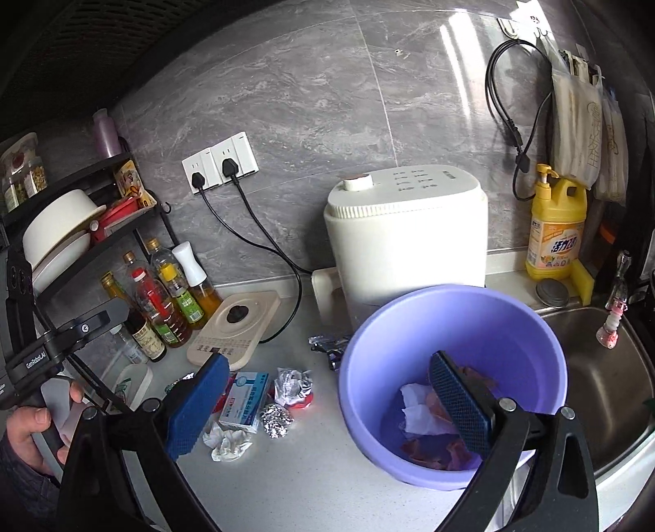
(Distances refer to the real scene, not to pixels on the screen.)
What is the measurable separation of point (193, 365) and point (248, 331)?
0.161 meters

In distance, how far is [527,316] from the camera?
0.584 ft

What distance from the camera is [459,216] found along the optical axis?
0.220m

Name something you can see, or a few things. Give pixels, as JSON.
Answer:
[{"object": "purple bin", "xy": [549, 348]}]

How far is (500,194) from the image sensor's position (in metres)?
0.388

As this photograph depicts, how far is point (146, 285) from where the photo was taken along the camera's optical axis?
47.2cm

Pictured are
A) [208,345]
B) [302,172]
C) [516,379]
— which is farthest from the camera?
[208,345]

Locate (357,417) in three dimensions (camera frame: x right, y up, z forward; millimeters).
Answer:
(21, -95, 157)

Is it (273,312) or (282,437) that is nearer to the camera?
(282,437)

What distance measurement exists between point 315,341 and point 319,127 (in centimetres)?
37.8

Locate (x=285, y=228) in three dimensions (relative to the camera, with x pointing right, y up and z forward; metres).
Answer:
(-0.089, 0.110, 0.520)

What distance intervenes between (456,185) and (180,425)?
0.987 ft

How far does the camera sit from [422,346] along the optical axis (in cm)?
27.3

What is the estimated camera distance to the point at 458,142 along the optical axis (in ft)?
1.169

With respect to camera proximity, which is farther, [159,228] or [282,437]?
[159,228]

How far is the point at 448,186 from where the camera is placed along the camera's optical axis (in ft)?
0.781

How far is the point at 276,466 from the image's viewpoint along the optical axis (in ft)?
0.885

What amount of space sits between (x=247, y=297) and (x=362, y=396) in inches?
17.96
